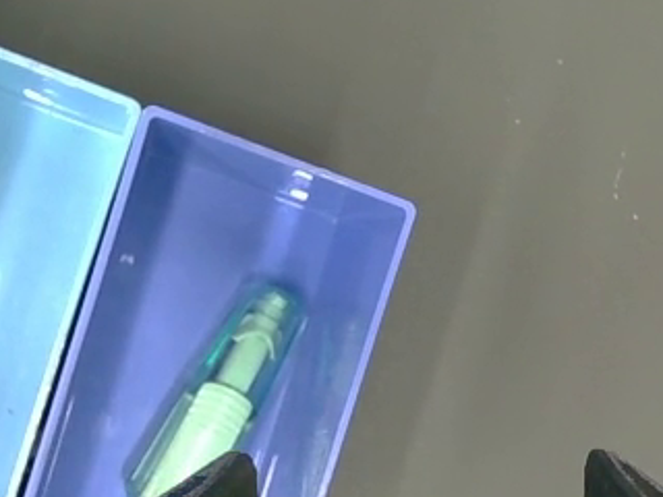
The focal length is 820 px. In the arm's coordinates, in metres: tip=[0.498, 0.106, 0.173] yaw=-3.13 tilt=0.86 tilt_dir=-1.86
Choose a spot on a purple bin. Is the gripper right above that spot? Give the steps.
Purple bin: pixel (378, 299)
Where the gripper would land: (314, 403)
Error right in the image ≈ 0.013 m
Error up in the image ≈ 0.030 m
Image right, in the arm's axes = (cos(yaw), sin(yaw)) = (cos(-3.13), sin(-3.13)) = (-1.000, -0.012)
Image up, in the arm's axes = (-sin(yaw), cos(yaw)) = (0.012, -1.000)
Move = error right × image right + error up × image up = 0.013 × (-1.000, -0.012) + 0.030 × (0.012, -1.000) = (-0.013, -0.030) m
New position = tip + move = (0.498, 0.106) + (-0.013, -0.030) = (0.485, 0.076) m
Length of the move = √((-0.013)² + (-0.030)²) = 0.033 m
Lined up (within 0.02 m)? 0.033 ≥ 0.02, so no
